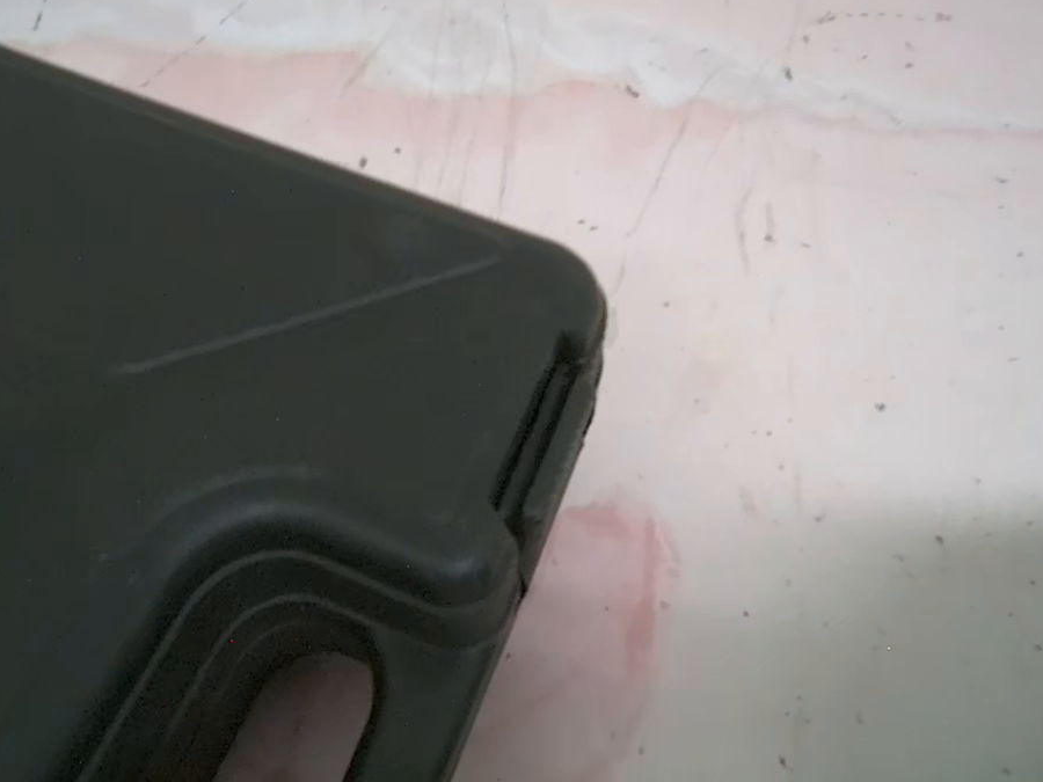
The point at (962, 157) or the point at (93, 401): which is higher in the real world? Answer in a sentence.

It's the point at (93, 401).

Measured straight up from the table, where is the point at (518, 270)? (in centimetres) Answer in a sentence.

Its height is 6.4 cm.

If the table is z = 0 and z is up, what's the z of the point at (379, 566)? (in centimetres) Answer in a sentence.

It's 6.0 cm up.

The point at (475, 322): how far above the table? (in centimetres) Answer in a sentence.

Its height is 6.4 cm.

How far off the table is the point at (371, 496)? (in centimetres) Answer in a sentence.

Its height is 6.4 cm.

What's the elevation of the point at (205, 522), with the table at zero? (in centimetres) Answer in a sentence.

Its height is 6.3 cm.

